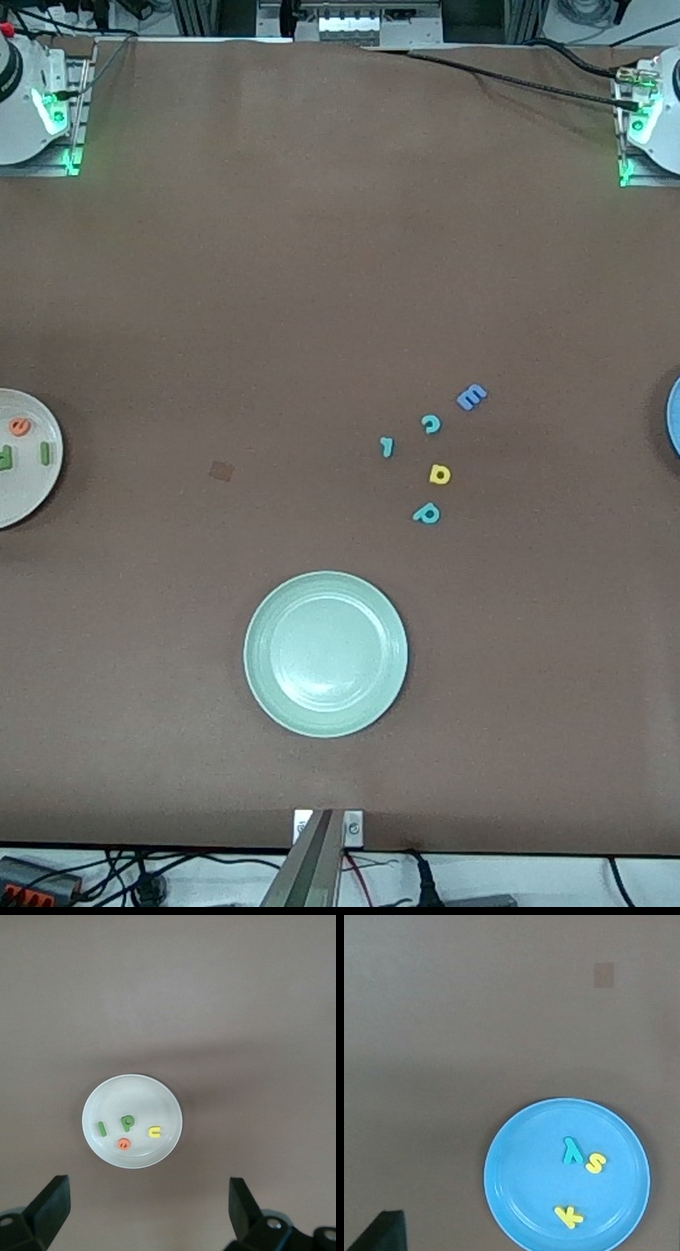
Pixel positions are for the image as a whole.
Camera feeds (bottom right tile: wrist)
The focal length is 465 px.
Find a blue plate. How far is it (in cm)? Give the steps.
Location: (526, 1169)
Edges: (484, 1179), (650, 1179)
Size in the image = 650 - 484 = 166 px
Actual size ≈ 19.9 cm
Distance from the camera = focal length * actual size / size in the image = 465 * 19.9 / 166 = 55.7 cm
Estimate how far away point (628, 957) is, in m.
0.552
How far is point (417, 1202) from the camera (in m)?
0.585
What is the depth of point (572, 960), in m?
0.556
